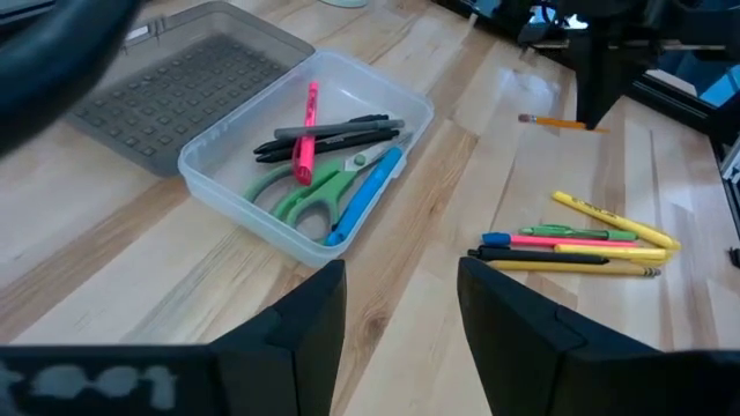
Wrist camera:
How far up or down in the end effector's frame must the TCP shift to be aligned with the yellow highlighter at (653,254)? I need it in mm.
down by 108 millimeters
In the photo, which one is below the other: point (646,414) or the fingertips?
point (646,414)
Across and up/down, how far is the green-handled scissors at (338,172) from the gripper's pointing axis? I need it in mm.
left by 40 millimeters, down by 23 millimeters
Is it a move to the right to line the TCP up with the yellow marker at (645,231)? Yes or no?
yes
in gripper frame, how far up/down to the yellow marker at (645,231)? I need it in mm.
down by 94 millimeters
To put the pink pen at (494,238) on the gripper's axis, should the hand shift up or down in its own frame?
down
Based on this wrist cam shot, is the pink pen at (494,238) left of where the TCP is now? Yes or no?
no
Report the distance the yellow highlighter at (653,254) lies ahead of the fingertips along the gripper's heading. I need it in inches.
9.1 inches
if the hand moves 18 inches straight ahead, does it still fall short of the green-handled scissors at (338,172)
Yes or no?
no
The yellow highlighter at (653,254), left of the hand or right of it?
right
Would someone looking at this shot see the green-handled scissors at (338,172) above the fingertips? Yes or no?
yes
